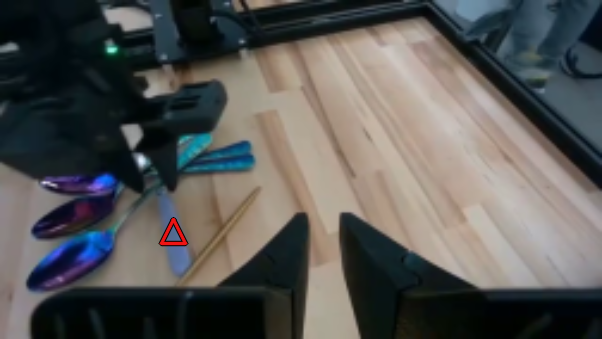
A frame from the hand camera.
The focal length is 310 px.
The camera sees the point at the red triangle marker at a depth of 29.1 cm.
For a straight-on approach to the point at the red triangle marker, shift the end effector 13.1 cm left and 10.0 cm down.
